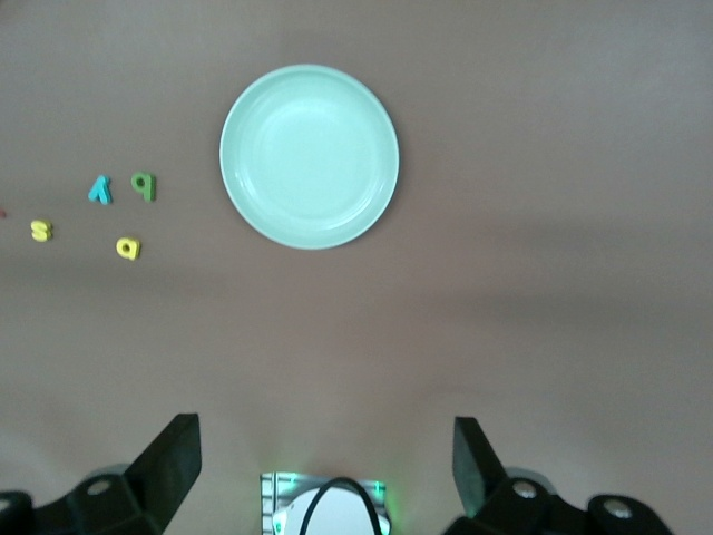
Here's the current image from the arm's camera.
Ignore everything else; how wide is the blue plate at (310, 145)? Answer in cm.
19.7 centimeters
